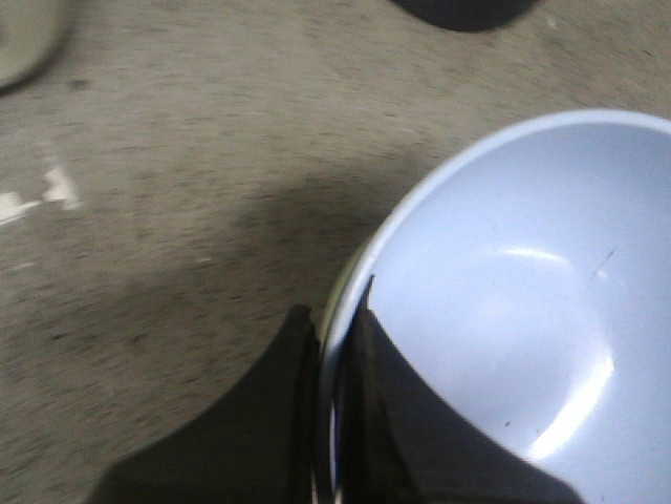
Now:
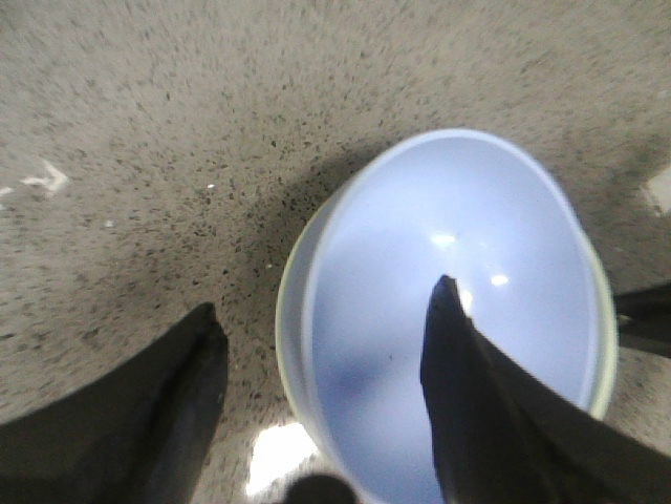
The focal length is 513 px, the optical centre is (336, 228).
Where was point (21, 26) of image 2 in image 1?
[89, 60]
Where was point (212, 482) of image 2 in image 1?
hidden
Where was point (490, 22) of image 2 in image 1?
[483, 94]
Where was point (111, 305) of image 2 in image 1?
[155, 311]
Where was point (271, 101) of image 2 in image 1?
[302, 143]
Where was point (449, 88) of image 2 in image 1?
[449, 146]
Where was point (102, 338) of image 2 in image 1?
[145, 341]
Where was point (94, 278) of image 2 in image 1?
[142, 287]
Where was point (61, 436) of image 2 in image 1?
on the gripper
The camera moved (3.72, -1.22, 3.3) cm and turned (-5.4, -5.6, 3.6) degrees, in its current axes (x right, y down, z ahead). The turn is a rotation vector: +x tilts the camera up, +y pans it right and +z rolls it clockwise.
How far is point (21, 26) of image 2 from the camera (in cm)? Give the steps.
In image 1: (89, 60)
Lens distortion: small
Corrected for the turn = (89, 60) rotated by (5.4, 5.6, -3.6) degrees = (130, 28)
Shift in x = 130 - 21 = 109 px
Pixels from centre = 130 - 336 = -206 px
Depth = (focal length * move right - pixels from centre * move ahead) / shift = (513 * 3.72 - (-206) * 3.3) / 109 = (1908.36 - (-679.8)) / 109 = 2588.16 / 109 = 23.7 cm
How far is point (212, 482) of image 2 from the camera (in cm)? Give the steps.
In image 1: hidden, so can't triangulate
Depth by eye: about 21.7 cm
